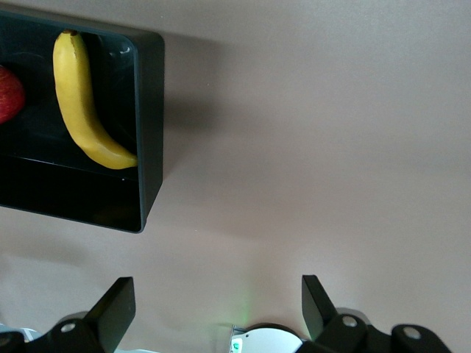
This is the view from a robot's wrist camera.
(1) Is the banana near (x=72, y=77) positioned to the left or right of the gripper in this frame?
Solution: Left
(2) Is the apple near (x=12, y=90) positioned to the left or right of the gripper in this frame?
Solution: Left
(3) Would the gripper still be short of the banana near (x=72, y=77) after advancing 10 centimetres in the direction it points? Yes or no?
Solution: Yes
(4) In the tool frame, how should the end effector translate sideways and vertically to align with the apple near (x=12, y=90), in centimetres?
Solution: Left: 27.4 centimetres, then up: 14.8 centimetres
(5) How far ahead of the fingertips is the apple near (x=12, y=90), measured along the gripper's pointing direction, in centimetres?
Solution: Roughly 21.6 centimetres
